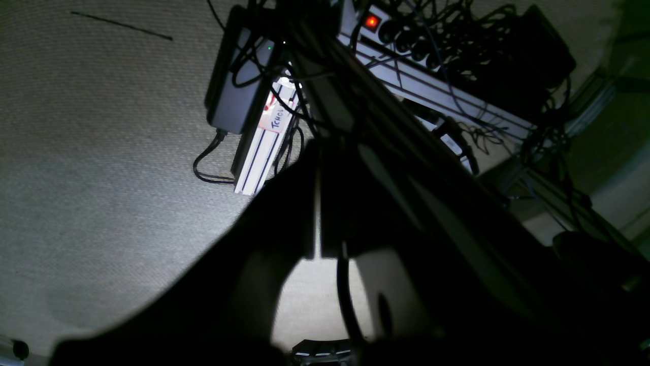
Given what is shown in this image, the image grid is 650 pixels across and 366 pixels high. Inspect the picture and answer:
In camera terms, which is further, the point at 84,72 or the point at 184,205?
the point at 184,205

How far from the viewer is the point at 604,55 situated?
24.71 inches

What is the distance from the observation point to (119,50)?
1.568ft

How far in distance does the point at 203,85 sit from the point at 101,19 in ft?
0.580

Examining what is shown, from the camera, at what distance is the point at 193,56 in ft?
1.647

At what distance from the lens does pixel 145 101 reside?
0.535 m

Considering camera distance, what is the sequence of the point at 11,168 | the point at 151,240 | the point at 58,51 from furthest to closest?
the point at 151,240 > the point at 11,168 > the point at 58,51

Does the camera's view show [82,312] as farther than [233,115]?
Yes

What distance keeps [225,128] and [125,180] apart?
11.75 inches

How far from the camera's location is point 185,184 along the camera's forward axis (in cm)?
66.5

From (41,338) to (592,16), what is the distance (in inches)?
70.06

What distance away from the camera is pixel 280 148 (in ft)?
1.853

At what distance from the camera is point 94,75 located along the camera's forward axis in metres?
0.493

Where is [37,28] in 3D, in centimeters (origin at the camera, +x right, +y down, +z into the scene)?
(-48.1, -25.8, 43.9)

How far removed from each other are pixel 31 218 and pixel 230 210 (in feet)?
1.457

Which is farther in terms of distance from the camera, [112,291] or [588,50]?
[112,291]

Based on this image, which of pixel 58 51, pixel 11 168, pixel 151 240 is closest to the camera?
pixel 58 51

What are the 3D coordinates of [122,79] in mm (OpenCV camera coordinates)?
(-385, -197, 506)

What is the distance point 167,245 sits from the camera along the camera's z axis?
0.770m

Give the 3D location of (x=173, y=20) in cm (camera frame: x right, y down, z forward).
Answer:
(-26.7, -28.2, 46.5)

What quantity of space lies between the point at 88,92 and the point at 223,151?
0.259 metres

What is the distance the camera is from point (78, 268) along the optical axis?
0.750 m

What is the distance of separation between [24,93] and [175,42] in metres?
0.292
